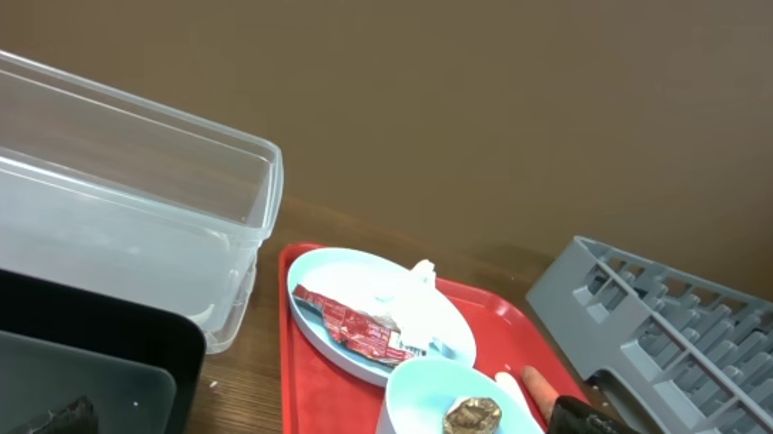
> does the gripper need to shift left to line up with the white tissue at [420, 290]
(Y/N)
N
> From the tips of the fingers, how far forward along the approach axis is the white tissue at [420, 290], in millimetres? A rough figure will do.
347
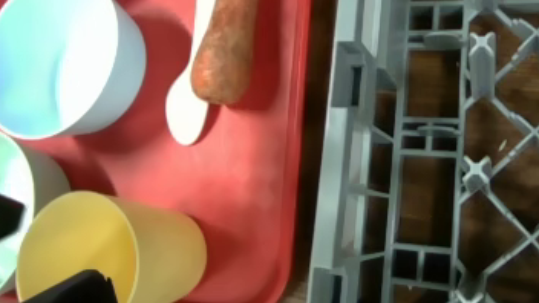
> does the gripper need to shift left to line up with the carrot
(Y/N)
Y
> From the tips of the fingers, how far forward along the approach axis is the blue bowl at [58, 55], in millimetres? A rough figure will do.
294
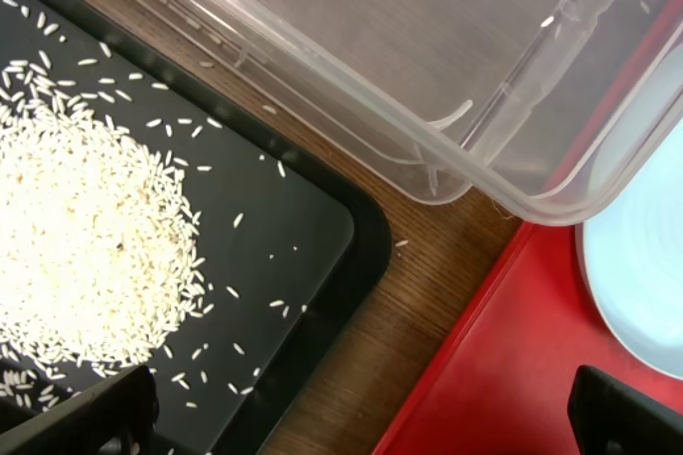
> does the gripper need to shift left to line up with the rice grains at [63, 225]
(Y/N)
Y
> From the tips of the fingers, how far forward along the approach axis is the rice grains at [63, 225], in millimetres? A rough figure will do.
96
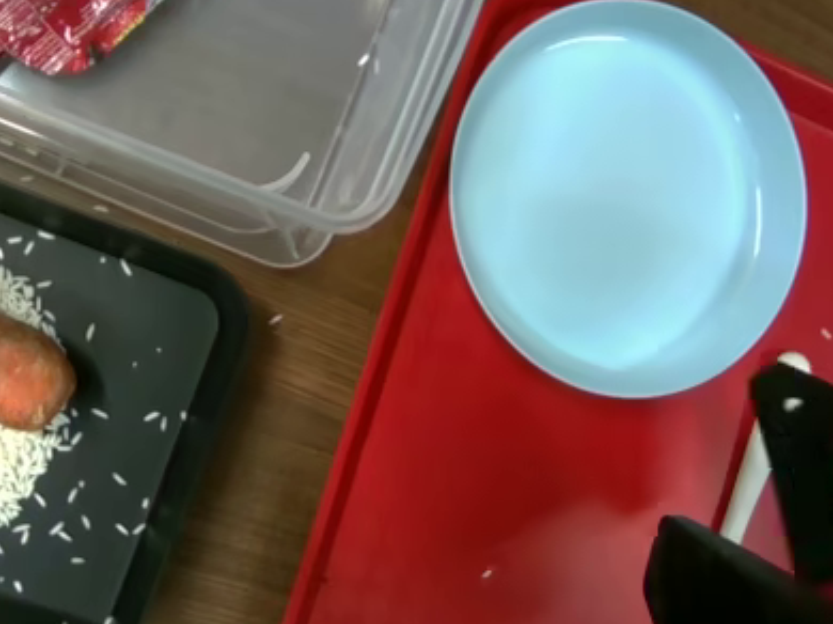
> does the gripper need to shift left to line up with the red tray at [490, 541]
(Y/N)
N
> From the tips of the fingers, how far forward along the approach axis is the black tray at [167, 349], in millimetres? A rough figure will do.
188
